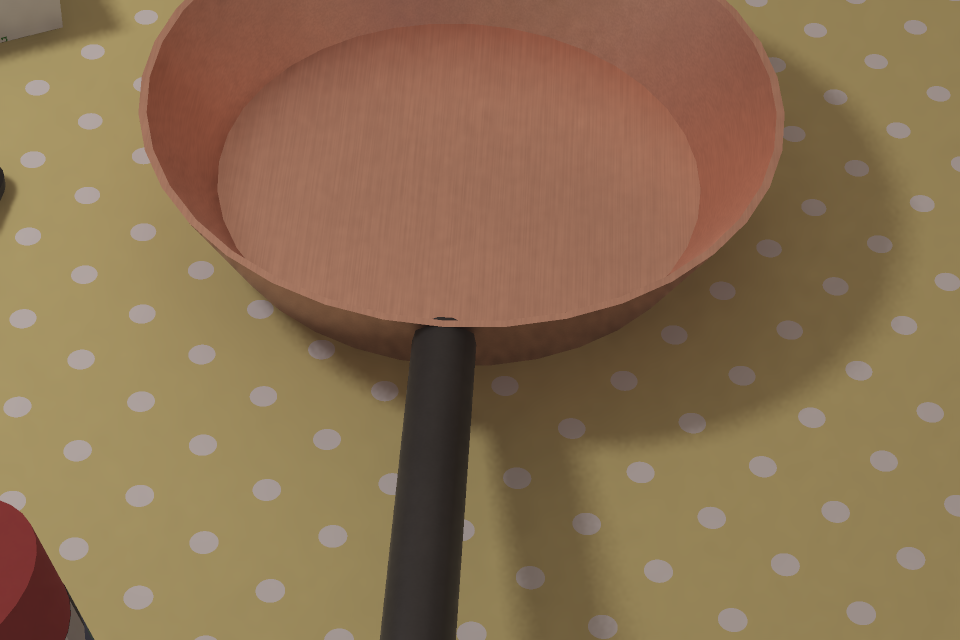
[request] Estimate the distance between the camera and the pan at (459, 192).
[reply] 88.5 cm
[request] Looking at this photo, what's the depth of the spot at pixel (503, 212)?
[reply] 87.8 cm
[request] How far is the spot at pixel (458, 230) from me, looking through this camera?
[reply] 87.0 cm
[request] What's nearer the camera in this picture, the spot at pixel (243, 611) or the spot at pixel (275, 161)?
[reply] the spot at pixel (243, 611)
